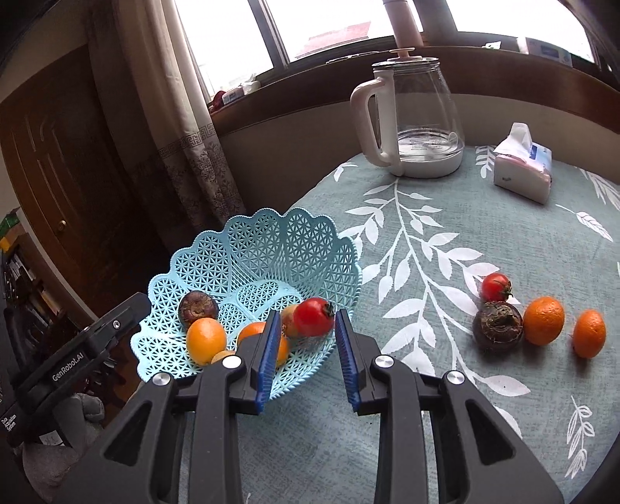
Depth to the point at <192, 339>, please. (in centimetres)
Around 17 centimetres.
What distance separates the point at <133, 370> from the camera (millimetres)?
The camera is 1048 millimetres from the point at <133, 370>.
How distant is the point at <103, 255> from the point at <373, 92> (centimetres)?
Around 166 centimetres.
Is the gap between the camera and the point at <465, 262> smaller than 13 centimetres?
No
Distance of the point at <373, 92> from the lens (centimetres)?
Approximately 25 centimetres.
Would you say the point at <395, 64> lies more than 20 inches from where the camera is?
No
